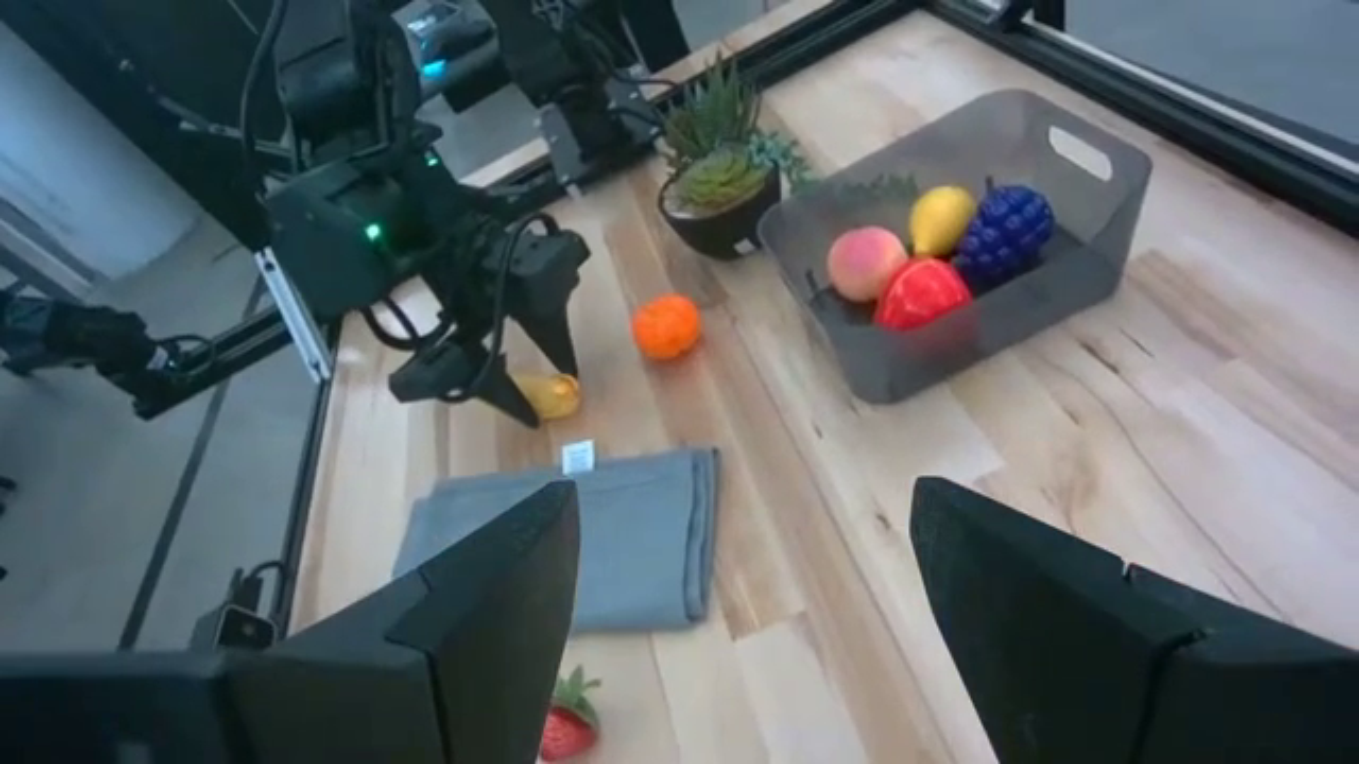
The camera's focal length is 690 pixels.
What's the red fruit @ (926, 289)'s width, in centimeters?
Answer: 5.1 cm, roughly.
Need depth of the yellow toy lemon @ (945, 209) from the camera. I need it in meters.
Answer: 0.455 m or so.
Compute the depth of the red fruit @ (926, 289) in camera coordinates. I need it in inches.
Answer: Looks like 15.9 in.
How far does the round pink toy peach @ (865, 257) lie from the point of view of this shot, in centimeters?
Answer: Roughly 45.4 cm.
